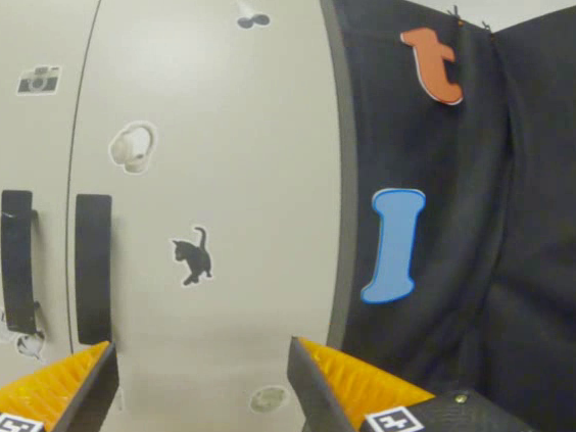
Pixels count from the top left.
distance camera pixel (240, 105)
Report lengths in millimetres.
~373 millimetres.
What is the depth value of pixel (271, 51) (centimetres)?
~39.0 centimetres.
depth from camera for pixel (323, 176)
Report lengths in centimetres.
~40.7 centimetres.
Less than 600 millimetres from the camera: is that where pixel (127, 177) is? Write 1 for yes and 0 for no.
1
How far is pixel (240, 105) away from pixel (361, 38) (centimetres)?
~54.2 centimetres.
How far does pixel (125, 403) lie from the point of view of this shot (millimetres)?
~309 millimetres.
